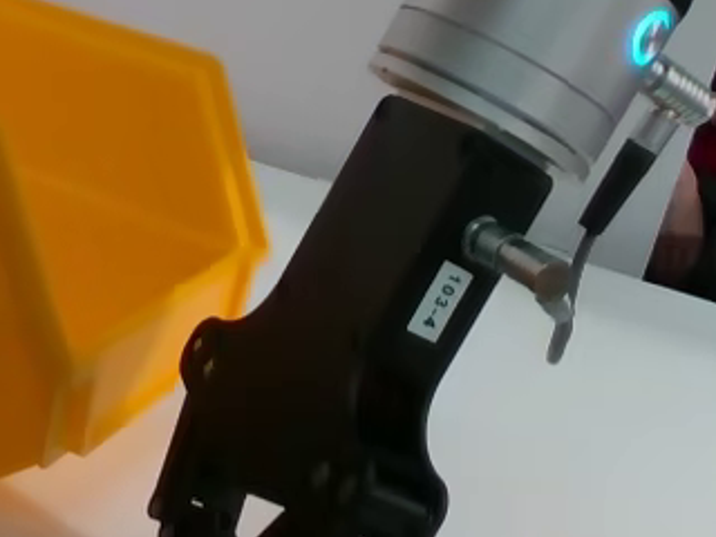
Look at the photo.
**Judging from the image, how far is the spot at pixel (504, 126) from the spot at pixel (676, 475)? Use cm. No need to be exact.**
About 29 cm

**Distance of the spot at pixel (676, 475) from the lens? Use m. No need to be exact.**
About 0.54 m

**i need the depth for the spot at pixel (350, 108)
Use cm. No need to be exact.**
About 81 cm

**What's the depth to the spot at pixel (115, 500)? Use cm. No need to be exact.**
About 41 cm

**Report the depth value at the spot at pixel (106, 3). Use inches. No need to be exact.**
About 32 in

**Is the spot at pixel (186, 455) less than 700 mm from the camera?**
Yes

